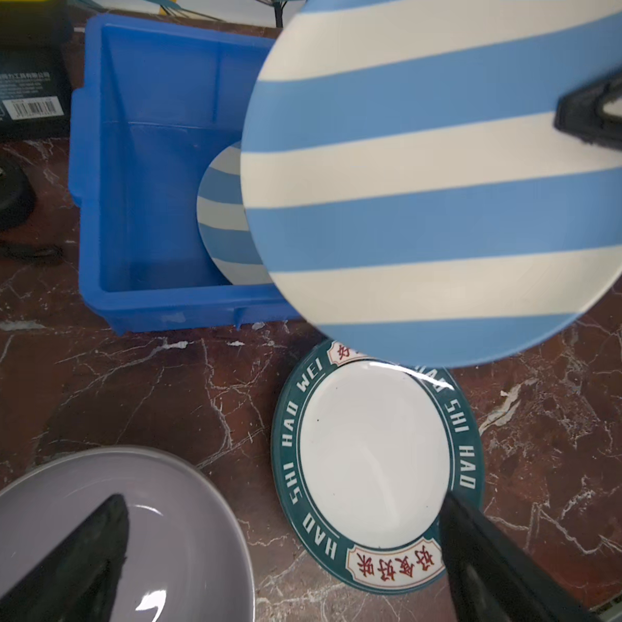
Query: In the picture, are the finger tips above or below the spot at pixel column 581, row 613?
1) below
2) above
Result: 2
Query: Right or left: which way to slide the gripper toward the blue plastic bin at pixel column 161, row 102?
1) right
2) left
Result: 2
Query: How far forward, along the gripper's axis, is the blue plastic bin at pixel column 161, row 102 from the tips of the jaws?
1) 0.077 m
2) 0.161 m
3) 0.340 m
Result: 3
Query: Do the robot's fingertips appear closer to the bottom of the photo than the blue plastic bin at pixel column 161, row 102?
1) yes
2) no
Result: 1
